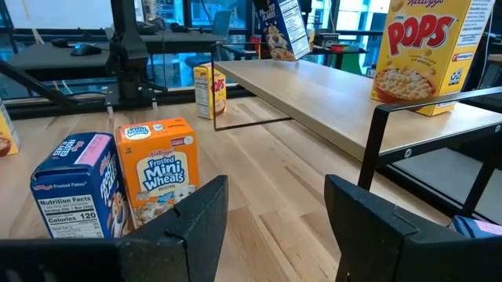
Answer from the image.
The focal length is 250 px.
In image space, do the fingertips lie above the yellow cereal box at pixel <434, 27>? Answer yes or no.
no
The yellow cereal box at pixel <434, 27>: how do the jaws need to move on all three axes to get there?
right 15.0cm, up 7.3cm and forward 15.3cm
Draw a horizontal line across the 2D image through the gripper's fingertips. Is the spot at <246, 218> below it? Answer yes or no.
yes
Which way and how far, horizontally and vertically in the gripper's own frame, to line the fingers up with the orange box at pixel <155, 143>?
left 11.0cm and down 3.3cm
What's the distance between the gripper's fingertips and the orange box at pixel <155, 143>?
~17.8cm
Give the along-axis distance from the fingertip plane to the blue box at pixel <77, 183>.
~7.2cm
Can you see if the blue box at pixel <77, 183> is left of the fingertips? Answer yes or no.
yes
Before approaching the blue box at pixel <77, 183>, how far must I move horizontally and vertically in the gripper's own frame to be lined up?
left 14.7cm and down 4.1cm
